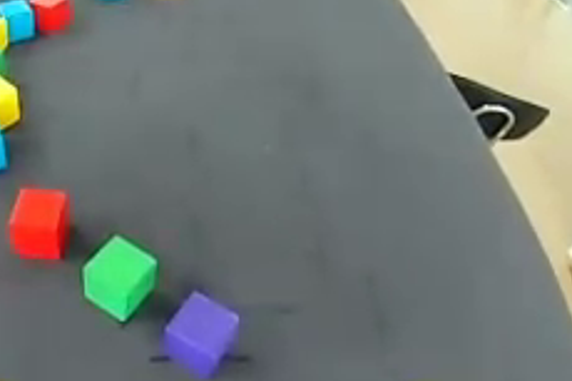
Sliding the green cube at [123, 272] over to the purple cube at [200, 334] would move it in the image in this vertical direction: down.
The horizontal direction the purple cube at [200, 334] must move in the image to reach the red cube at [41, 222] is left.
For horizontal centring in the image, the green cube at [123, 272] has to move to the right.
the on-screen vertical direction for getting the purple cube at [200, 334] to the red cube at [41, 222] is up
